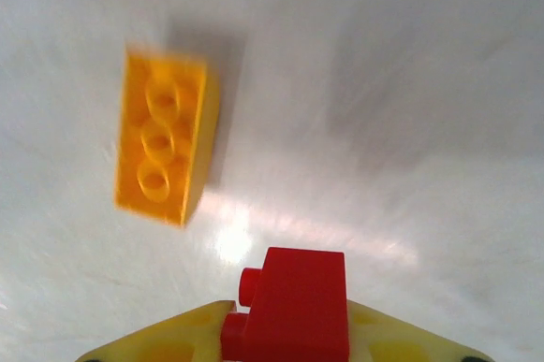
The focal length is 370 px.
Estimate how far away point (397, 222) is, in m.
0.153
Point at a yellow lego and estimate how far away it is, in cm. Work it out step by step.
Position in the image: (169, 114)
Opposite edges: (157, 218), (175, 56)
Span in pixels = sqrt((175 - 157)^2 + (218 - 56)^2) = 163 px
True span ≈ 6.4 cm
Depth = focal length * true span / span in pixels = 370 * 6.4 / 163 = 14.5 cm
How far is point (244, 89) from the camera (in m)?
0.150
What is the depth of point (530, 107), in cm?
13.1
